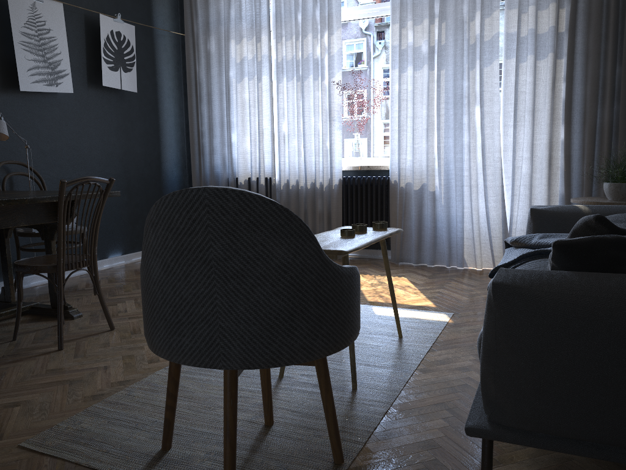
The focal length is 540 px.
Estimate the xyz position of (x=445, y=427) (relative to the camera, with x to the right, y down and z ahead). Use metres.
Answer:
(0.43, 0.60, 1.77)

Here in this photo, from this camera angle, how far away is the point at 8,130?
3819mm

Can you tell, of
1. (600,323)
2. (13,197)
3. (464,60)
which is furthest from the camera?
(464,60)

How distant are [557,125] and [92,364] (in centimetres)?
350

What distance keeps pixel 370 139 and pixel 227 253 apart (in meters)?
3.96

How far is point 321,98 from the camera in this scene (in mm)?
4763

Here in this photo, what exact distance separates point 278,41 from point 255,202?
3957 mm

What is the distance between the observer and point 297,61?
477 cm

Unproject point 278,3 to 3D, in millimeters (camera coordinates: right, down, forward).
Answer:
(-304, -2107, 4770)

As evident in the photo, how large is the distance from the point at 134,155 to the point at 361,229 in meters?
3.20

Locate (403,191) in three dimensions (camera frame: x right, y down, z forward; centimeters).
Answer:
(76, -43, 455)

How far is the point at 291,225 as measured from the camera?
4.24 feet

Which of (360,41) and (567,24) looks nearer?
(567,24)

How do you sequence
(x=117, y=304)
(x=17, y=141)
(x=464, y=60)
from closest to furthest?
(x=117, y=304) → (x=17, y=141) → (x=464, y=60)

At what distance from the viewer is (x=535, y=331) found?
118 centimetres

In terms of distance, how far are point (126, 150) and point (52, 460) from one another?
3690mm

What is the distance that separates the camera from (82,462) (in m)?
1.59

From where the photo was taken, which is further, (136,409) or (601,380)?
(136,409)

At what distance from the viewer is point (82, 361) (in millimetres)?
2426

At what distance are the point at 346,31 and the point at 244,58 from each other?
0.98 m

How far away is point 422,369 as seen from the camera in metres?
2.26

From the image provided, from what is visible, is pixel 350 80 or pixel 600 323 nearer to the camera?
pixel 600 323

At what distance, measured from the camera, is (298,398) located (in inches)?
78.6
